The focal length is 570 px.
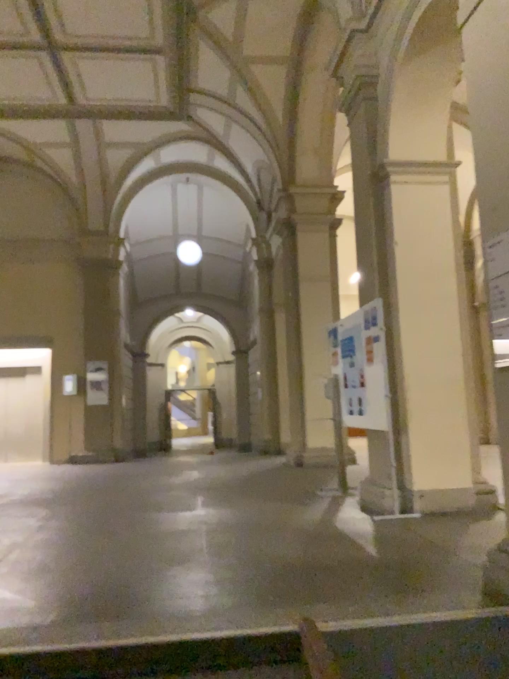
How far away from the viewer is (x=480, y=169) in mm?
3084

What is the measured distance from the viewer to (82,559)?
379cm

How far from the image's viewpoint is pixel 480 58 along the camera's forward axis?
2.96 m

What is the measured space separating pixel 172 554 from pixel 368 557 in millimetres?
1308

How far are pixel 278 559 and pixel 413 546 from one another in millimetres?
931

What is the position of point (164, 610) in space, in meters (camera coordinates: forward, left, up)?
(2.83, 0.44, -1.39)

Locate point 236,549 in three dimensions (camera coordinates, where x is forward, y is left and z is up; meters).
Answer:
(3.92, 0.12, -1.50)

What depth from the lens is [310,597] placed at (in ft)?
9.51

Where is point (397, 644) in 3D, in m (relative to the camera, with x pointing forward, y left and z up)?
(2.35, -0.60, -1.29)

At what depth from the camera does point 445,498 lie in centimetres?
488

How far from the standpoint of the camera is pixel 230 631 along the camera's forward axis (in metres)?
2.55

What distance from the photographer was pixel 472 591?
2889 millimetres

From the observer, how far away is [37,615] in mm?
2859

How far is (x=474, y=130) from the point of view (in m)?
3.05
